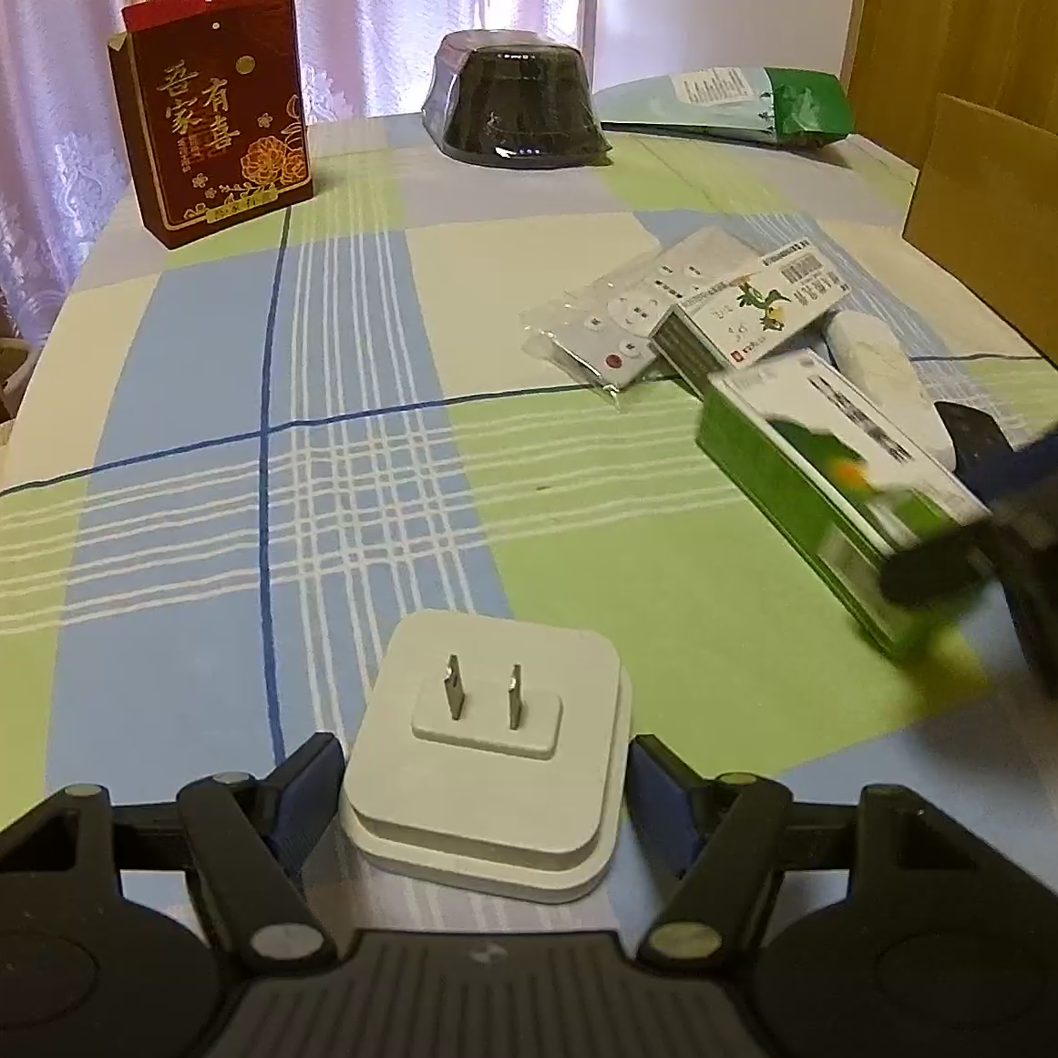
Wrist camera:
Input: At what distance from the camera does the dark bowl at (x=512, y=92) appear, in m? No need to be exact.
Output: ~0.39 metres
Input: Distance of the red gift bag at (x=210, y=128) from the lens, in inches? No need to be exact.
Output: ~12 inches
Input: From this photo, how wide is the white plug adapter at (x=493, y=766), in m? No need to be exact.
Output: ~0.06 metres
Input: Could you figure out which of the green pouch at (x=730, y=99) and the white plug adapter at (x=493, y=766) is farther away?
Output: the green pouch
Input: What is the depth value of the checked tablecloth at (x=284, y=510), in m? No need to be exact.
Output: ~0.22 metres
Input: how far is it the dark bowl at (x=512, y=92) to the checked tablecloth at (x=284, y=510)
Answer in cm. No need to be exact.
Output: ~37 centimetres
